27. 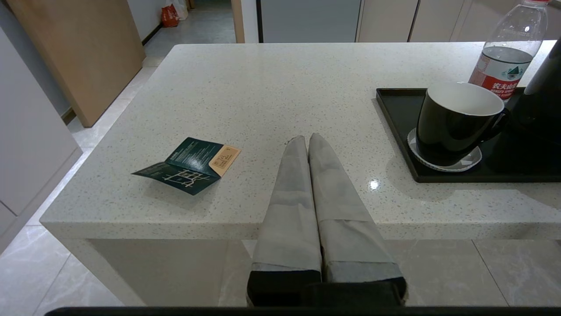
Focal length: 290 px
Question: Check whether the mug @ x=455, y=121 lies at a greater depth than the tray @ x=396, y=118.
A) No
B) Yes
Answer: A)

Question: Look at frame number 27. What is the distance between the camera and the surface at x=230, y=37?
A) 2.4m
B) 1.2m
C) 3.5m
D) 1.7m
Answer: C)

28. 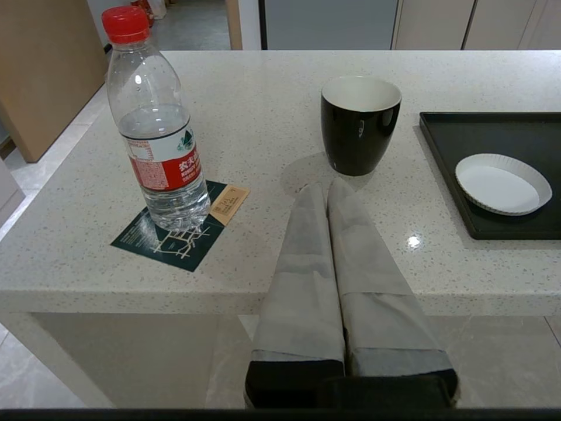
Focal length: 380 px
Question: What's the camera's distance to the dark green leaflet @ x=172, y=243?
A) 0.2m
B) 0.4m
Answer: B)

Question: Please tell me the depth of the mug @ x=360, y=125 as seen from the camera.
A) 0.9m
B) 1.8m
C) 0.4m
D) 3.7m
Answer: C)

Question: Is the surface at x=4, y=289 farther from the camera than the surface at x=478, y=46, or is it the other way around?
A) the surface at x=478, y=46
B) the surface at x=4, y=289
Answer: A)

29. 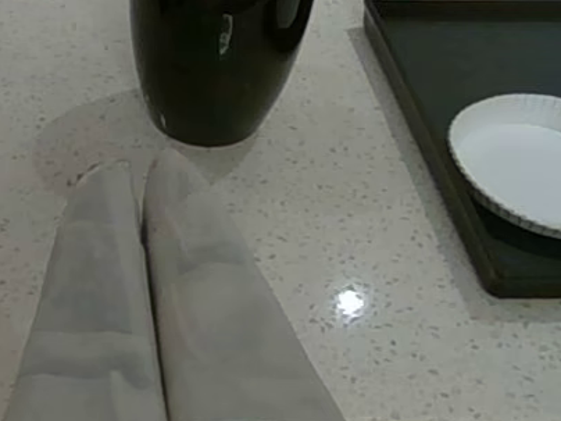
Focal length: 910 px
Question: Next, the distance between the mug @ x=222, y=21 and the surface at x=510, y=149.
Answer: 0.2m.

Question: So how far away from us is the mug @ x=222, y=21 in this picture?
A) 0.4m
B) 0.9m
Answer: A)

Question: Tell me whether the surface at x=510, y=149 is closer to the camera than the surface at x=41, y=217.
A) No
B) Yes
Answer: A)

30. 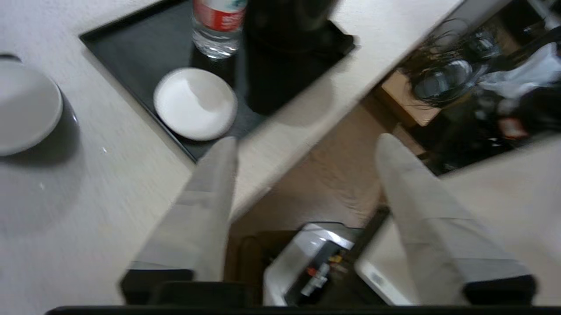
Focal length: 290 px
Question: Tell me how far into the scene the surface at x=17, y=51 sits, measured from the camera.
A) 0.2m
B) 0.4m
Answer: B)

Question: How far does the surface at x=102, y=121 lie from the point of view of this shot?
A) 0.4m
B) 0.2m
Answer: A)

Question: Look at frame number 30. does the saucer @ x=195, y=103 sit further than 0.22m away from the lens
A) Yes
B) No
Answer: A)

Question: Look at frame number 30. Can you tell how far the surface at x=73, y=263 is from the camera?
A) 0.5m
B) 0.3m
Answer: B)

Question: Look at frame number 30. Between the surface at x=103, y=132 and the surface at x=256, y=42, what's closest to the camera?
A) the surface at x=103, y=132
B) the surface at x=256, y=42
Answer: A)

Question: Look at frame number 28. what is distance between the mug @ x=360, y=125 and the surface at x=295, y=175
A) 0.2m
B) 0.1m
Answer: B)

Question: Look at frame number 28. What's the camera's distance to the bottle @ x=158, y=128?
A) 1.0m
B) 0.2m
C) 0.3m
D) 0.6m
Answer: C)

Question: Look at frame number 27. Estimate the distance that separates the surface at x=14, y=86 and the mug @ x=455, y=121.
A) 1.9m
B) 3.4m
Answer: A)

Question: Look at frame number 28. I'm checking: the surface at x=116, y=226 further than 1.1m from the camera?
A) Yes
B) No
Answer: B)

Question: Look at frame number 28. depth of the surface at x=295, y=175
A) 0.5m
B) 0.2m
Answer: A)

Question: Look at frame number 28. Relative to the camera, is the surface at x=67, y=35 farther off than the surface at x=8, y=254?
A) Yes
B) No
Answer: A)

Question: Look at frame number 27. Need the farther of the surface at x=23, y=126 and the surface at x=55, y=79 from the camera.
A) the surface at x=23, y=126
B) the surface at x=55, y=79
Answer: B)

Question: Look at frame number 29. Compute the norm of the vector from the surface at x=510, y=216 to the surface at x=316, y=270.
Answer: 0.1m.

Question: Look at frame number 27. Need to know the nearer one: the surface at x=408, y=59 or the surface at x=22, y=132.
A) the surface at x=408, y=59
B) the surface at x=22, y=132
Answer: A)

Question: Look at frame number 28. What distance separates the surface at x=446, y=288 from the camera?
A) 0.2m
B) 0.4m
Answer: B)

